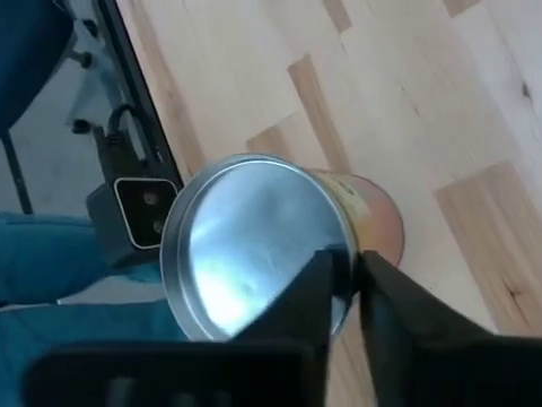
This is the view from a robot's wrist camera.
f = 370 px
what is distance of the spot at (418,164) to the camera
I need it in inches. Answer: 7
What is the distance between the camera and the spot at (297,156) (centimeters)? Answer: 20
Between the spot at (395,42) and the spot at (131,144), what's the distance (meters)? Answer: 0.17
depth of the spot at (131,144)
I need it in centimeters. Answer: 24
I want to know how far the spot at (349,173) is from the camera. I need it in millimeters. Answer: 184
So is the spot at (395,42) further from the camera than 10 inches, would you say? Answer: nope
